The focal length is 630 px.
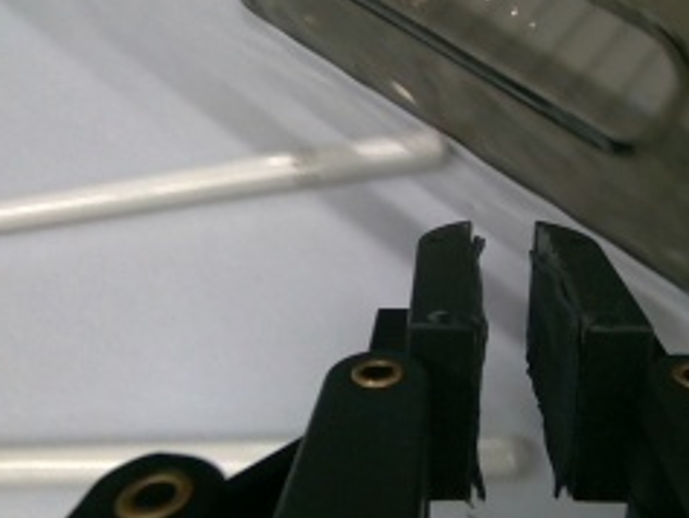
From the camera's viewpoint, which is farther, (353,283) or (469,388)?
(353,283)

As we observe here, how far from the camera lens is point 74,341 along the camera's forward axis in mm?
139

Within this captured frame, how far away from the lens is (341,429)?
0.062m

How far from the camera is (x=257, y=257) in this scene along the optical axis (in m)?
0.141

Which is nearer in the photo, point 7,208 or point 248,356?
point 248,356

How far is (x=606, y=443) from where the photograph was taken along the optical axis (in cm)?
7.1

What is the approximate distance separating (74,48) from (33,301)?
0.226 ft

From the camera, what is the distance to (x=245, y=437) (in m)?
0.126

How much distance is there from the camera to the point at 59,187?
154 millimetres

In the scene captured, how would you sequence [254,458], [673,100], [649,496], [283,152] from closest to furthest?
1. [649,496]
2. [673,100]
3. [254,458]
4. [283,152]

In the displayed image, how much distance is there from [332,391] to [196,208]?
0.295 feet

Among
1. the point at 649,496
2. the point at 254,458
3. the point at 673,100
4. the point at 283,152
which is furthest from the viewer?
the point at 283,152

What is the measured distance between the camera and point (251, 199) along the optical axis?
0.482ft

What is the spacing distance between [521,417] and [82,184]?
0.362 feet

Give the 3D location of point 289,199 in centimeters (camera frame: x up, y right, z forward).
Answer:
(1.4, -1.2, 14.6)

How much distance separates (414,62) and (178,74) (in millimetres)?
65

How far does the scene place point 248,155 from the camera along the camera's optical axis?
151mm

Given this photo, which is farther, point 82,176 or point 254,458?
point 82,176

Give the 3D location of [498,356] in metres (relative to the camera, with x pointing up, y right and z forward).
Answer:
(-0.020, 0.031, 0.126)

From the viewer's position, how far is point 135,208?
0.150 m

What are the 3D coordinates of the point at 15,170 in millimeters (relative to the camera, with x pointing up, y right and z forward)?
(21, -75, 158)

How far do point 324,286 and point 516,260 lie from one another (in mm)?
41

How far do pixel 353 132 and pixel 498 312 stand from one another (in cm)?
5.5
